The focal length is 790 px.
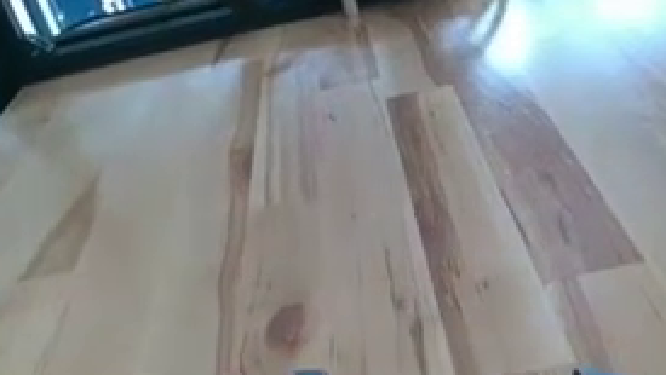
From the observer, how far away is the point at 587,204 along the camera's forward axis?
14.38 inches

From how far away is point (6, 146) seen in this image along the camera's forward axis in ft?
2.038

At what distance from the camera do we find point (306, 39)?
684mm

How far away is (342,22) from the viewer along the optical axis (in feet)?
2.305

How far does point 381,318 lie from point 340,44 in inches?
14.42

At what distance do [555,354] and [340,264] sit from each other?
0.394 ft

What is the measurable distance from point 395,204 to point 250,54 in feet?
1.026

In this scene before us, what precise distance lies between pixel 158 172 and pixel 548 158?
9.65 inches

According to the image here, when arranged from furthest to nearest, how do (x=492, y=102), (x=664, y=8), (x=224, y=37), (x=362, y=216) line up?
(x=224, y=37), (x=664, y=8), (x=492, y=102), (x=362, y=216)

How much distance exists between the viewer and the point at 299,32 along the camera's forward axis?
0.702 m

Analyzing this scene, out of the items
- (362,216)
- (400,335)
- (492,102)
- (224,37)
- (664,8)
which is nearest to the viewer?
(400,335)

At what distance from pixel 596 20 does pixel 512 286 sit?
0.317 metres

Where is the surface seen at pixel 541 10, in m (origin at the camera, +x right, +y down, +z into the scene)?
(0.162, -0.135, 0.613)

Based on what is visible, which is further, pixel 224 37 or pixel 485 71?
pixel 224 37

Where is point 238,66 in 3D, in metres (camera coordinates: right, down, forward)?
(-0.075, -0.097, 0.660)

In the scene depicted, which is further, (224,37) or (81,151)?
(224,37)

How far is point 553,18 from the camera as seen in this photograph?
59.0 centimetres

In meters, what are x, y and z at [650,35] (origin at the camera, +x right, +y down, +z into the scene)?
(0.213, -0.102, 0.525)

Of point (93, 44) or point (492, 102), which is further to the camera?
point (93, 44)

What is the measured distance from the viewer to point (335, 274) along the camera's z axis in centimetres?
36.4

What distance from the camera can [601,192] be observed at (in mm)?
371

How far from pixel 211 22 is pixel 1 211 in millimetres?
297

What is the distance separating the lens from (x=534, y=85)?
0.494 m
